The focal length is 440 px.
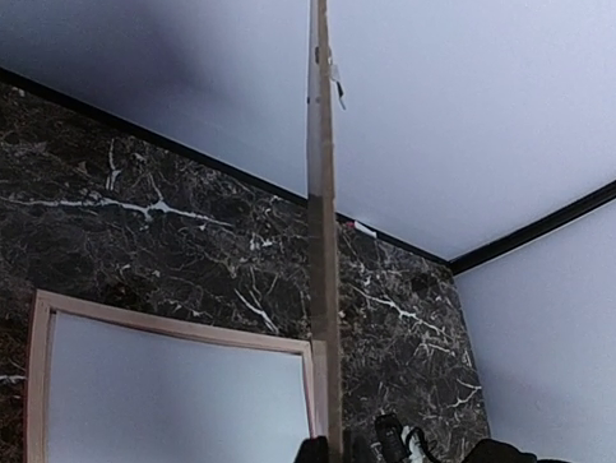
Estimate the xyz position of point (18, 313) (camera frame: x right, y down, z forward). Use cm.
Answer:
(-25.3, 7.2, 32.0)

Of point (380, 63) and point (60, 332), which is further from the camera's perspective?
point (380, 63)

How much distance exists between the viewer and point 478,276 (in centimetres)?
104.3

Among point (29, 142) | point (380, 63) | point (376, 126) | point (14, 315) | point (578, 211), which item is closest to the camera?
point (14, 315)

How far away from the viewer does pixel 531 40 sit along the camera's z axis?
47.5 centimetres

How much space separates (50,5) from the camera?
35.3cm

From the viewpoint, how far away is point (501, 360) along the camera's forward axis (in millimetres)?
937

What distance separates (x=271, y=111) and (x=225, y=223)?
6.11 inches

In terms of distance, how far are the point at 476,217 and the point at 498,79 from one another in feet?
1.327

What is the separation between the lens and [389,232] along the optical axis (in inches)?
34.71

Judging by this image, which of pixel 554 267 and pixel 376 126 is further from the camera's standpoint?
pixel 554 267

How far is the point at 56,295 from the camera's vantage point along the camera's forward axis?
35.0cm

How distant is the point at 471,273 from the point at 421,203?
36.8 cm

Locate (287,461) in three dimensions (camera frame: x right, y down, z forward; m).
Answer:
(-0.025, 0.264, 0.457)

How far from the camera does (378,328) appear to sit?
0.694 metres

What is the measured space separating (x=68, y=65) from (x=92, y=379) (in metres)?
0.338

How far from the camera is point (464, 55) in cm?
49.5

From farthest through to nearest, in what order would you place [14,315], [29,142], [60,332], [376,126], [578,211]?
[578,211], [376,126], [29,142], [60,332], [14,315]

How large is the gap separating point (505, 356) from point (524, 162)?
47.6 cm

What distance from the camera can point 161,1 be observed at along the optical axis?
38.3 centimetres

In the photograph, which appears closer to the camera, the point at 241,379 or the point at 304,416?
the point at 241,379

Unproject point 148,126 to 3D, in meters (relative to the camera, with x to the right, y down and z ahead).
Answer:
(-0.207, -0.134, 0.532)

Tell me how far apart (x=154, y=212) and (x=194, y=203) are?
0.062 metres
